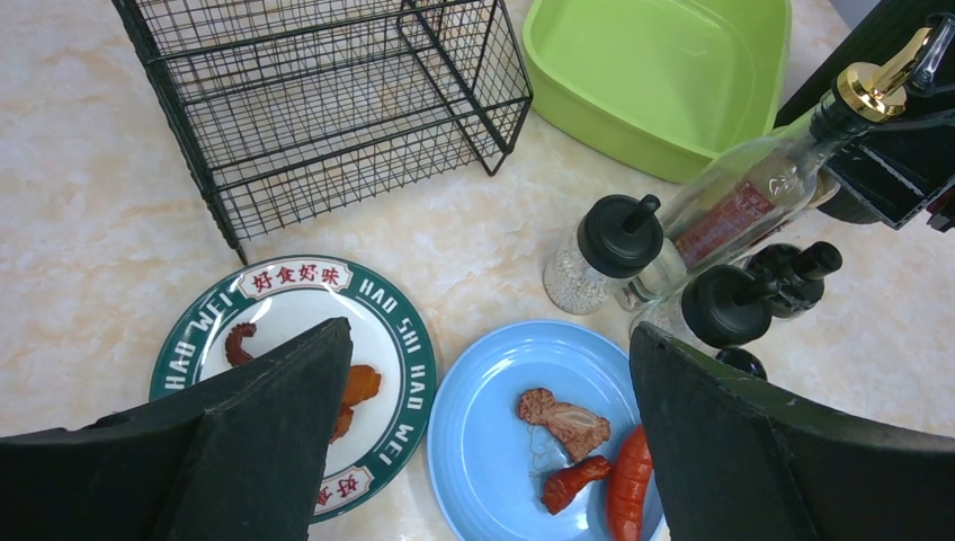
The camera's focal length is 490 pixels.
1. How far do I shift left or right to line up with the green-rimmed plate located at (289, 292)? (in centimetres) Tell me briefly.
For the green-rimmed plate: 16.0 cm to the left.
2. What is the separation between the fingertips and the gold pourer? (in centimetres) Tell me briefly.
24.0 cm from the fingertips.
3. if the hand moves 36 cm straight ahead, does it still fall short of the green-rimmed plate
Write 1 for yes and 0 for no.
0
